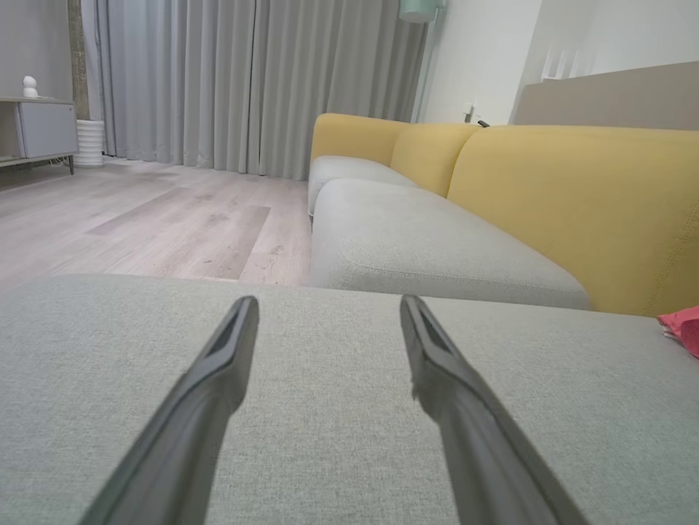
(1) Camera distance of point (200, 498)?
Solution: Point (200, 498) sits about 6.1 centimetres away.
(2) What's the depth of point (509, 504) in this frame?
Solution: Roughly 5.2 centimetres.
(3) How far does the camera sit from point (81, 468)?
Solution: Looks like 17.7 centimetres.
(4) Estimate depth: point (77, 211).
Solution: 168.7 centimetres or so.
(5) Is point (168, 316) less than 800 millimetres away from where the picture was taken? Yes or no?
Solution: Yes.
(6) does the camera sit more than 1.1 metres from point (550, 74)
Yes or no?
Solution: Yes.
